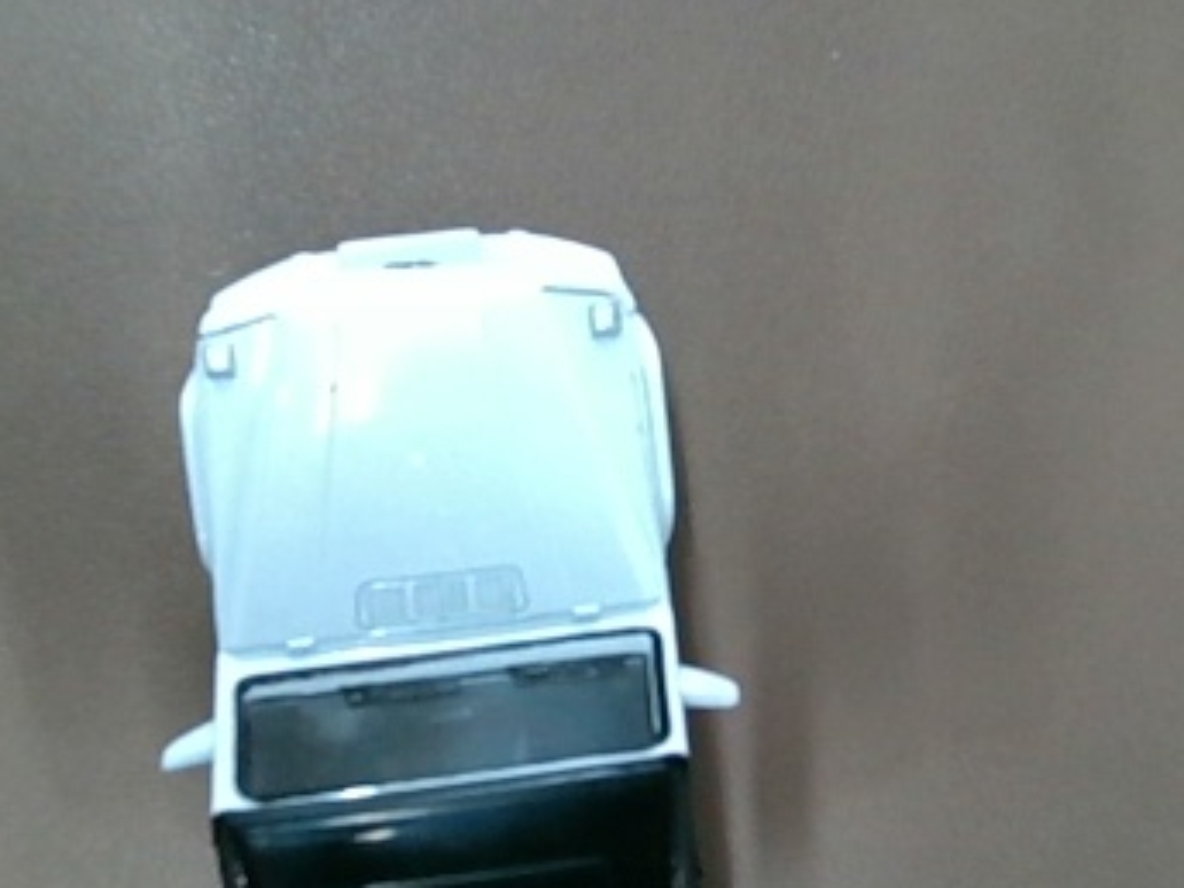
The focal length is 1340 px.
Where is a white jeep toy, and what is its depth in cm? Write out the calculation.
Location: (438, 648)
Endpoints: (211, 771), (690, 763)
Apparent size = √((690 − 211)² + (771 − 763)²) = 479 px
Actual size ≈ 4.4 cm
Distance = focal length × actual size / apparent size = 1340 × 4.4 / 479 = 12.3 cm
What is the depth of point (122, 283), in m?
0.161
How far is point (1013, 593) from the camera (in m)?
0.174
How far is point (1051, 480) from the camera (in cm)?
17.3
